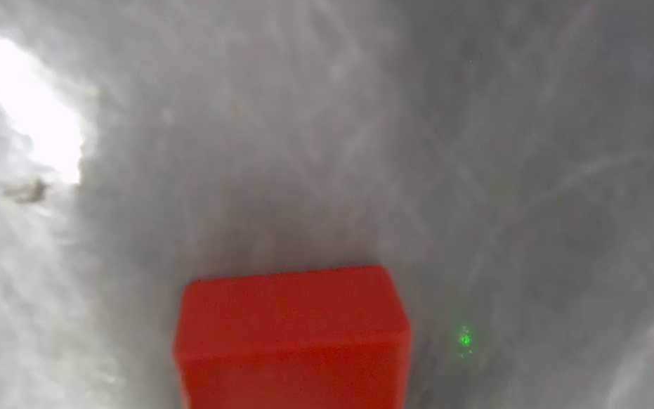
What's the z-distance of the red block at (290, 398) from the camera? The red block at (290, 398) sits about 6.4 centimeters away.
How far away does point (240, 158) sit from the point where this was shot? Roughly 6.2 centimeters from the viewpoint.
depth from camera for point (179, 305) I'd estimate 7.0 centimeters.
Distance of point (518, 235) from camera < 10 centimeters? Yes
